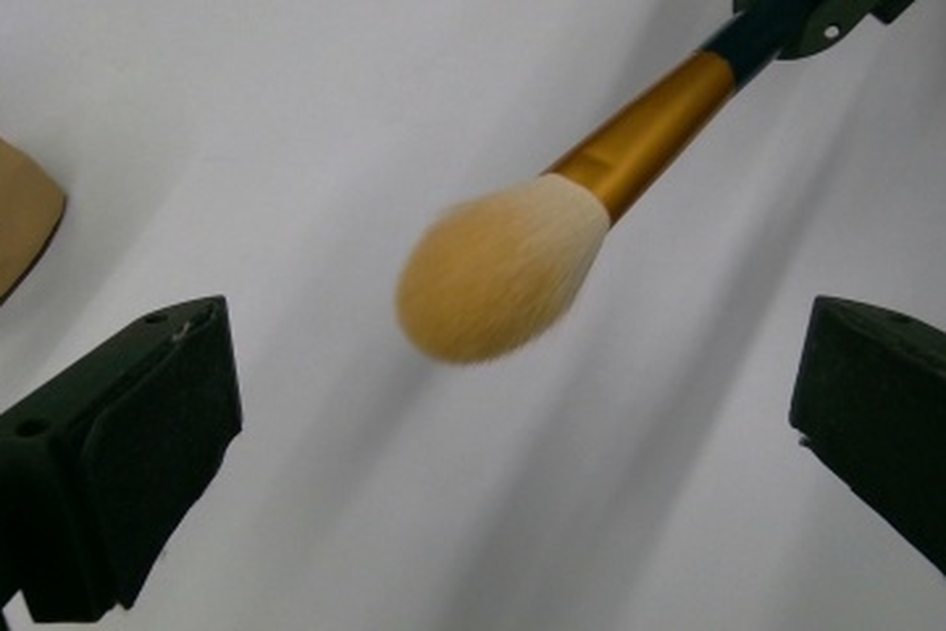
the gold ferrule seen at (629, 151) - width: 1.3 centimeters.
the makeup brush seen at (500, 258) distance from viewpoint: 9.3 centimeters.
est. distance the gold ferrule seen at (629, 151) to the makeup brush seen at (500, 258): 3.3 centimeters.
